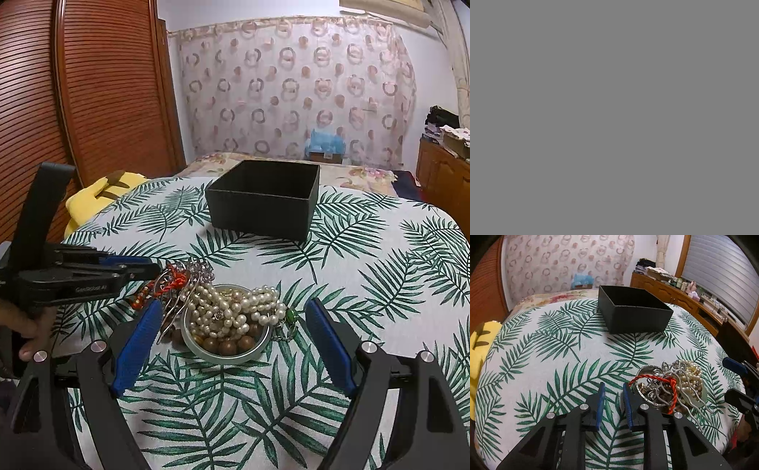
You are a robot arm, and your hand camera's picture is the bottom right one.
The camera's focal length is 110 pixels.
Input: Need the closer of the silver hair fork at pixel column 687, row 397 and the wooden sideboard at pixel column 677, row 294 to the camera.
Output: The silver hair fork, by the look of it.
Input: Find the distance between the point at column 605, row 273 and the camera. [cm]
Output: I'd estimate 159.0 cm.
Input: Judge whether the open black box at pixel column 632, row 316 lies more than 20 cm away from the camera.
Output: no
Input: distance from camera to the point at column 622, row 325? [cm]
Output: I'd say 18.4 cm.
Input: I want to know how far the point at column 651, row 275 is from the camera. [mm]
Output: Somewhere near 1389 mm.
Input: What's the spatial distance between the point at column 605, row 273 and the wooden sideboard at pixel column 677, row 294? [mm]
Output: That's roughly 1311 mm.
